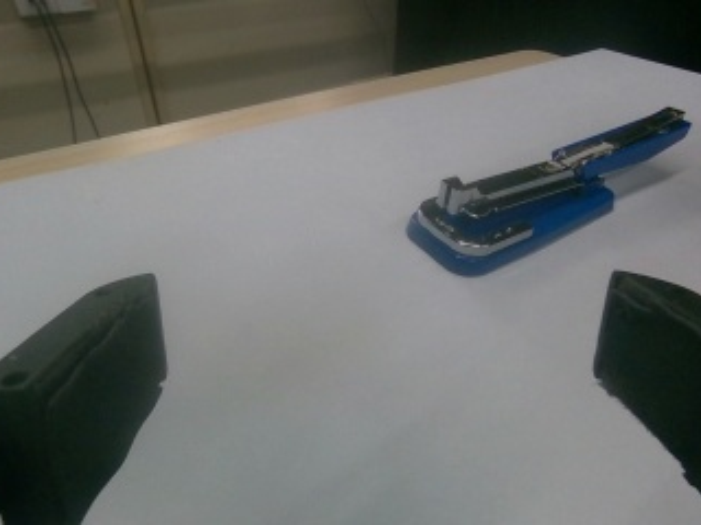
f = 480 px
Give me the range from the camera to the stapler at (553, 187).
approx. 28.2 centimeters

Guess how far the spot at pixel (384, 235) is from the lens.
approx. 28.1 centimeters

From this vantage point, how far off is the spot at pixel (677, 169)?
approx. 35.3 centimeters

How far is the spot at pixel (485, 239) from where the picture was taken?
approx. 25.3 centimeters

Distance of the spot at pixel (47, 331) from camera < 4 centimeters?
no

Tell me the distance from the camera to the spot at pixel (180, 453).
approx. 17.1 centimeters

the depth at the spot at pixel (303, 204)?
approx. 30.7 centimeters

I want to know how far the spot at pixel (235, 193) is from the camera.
approx. 31.4 centimeters

